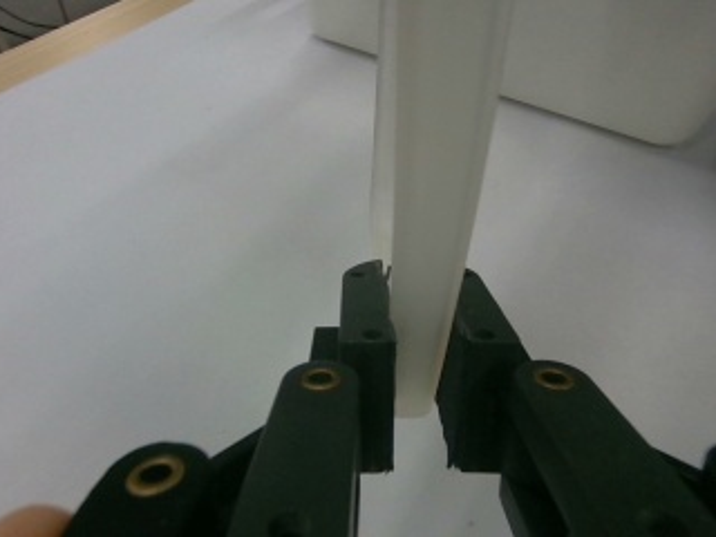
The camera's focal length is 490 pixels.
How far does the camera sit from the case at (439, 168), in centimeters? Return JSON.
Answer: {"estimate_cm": 6.3}
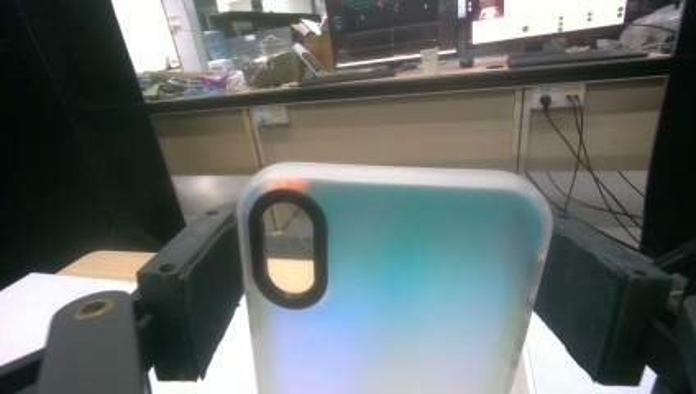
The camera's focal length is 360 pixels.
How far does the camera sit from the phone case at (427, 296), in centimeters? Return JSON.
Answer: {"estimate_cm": 8.2}
